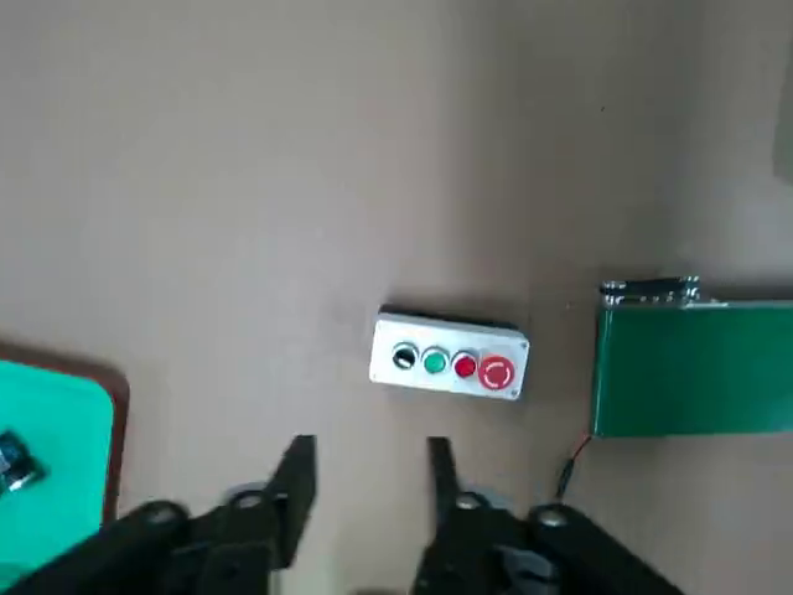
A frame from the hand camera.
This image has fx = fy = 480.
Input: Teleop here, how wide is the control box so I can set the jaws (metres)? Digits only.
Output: 0.076
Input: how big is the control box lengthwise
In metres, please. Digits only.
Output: 0.168
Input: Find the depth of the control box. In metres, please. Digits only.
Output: 0.524
